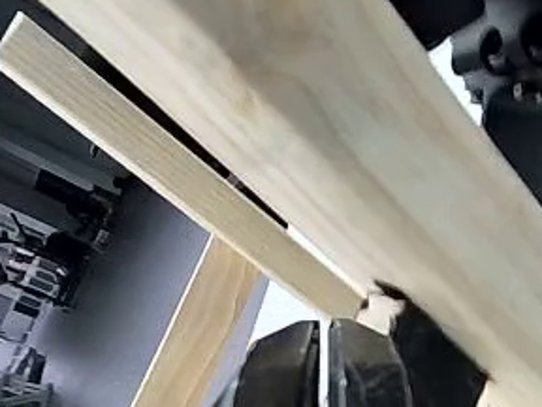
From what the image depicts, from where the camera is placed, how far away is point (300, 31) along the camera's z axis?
7.3 cm

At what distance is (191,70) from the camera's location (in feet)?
0.239

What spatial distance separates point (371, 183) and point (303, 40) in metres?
0.019

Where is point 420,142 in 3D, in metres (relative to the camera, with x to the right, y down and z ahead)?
(0.021, -0.008, 0.080)

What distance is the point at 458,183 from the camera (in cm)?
8.3

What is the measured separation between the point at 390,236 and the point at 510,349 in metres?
0.030

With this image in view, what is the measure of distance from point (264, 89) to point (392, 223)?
2.5cm

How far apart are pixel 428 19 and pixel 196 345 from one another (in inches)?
6.78

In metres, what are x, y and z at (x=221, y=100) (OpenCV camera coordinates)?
(-0.006, -0.012, 0.074)

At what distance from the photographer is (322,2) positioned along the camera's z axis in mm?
74

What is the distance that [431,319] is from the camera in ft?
0.296

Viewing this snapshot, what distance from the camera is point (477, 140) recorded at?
85 mm

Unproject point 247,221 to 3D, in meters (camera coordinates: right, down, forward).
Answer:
(-0.009, 0.007, 0.230)

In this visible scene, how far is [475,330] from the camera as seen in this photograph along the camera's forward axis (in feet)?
0.288

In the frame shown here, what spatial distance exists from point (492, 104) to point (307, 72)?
0.251 ft

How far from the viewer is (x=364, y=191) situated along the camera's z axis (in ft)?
0.252

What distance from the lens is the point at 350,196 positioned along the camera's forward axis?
7.7 cm
